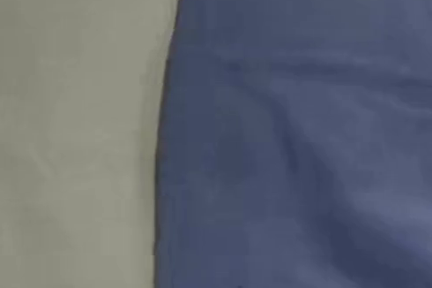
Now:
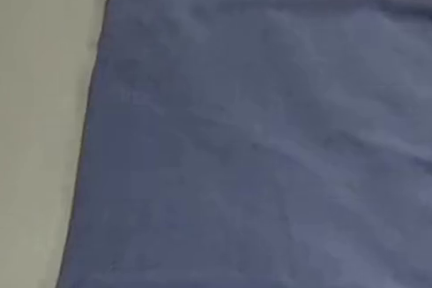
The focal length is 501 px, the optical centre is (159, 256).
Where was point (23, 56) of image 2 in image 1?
out of view
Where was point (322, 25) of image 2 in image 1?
out of view
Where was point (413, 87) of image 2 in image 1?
out of view
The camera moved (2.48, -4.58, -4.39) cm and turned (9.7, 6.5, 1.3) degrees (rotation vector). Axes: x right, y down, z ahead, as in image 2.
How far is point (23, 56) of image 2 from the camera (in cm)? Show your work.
Same point in image 1: out of view, so can't triangulate
Depth by eye ≈ 25.7 cm
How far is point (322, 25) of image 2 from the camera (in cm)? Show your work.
Same point in image 1: out of view, so can't triangulate
Depth by eye ≈ 30.2 cm
